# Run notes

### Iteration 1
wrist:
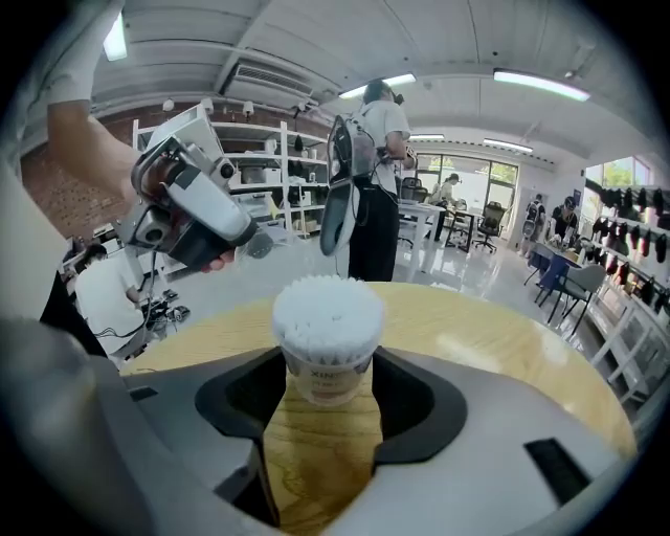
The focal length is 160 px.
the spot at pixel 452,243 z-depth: 2.84 m
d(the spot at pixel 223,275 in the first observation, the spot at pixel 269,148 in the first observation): 1.90 m
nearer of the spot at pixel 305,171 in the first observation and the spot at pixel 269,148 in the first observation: the spot at pixel 269,148 in the first observation

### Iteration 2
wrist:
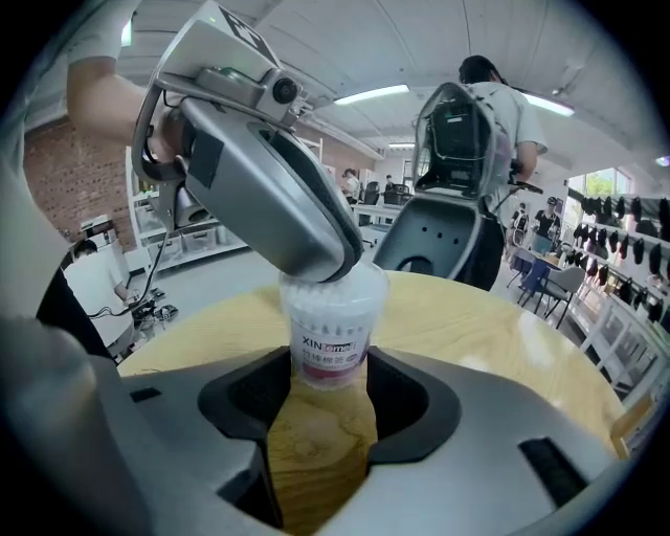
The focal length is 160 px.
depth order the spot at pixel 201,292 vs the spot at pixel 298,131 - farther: the spot at pixel 298,131
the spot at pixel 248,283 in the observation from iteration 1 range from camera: 1.53 m
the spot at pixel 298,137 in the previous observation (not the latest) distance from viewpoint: 2.02 m
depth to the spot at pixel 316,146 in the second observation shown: 2.50 m
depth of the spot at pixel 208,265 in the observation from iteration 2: 1.77 m
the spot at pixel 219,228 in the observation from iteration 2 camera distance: 1.84 m
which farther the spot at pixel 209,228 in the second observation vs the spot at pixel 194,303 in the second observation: the spot at pixel 209,228 in the second observation
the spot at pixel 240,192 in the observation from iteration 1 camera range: 1.88 m
